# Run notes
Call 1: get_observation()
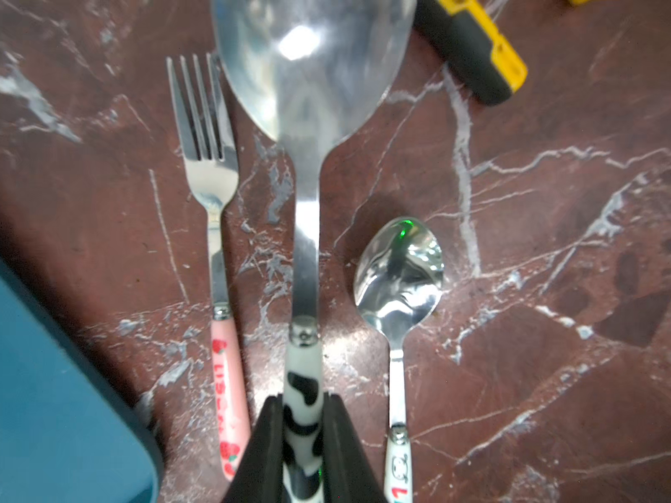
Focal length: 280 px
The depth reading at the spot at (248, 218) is 0.125 m.
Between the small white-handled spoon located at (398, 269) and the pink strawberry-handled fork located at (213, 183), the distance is 0.086 m.
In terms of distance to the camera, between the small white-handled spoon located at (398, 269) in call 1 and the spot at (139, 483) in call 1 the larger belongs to the spot at (139, 483) in call 1.
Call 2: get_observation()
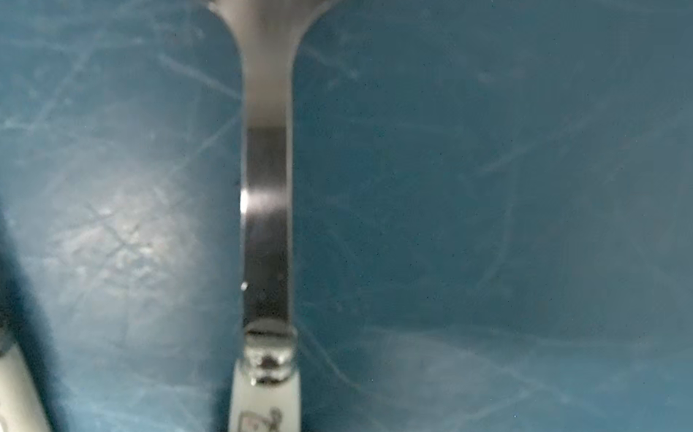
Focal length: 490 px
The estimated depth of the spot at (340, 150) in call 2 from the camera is 0.072 m.
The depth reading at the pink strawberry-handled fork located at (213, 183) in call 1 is 0.120 m.
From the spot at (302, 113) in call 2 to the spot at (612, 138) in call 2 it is 0.043 m.
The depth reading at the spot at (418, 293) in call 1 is 0.117 m.
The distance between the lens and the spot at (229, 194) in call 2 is 0.074 m.
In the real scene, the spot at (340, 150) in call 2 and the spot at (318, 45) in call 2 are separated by 0.014 m, point to point.
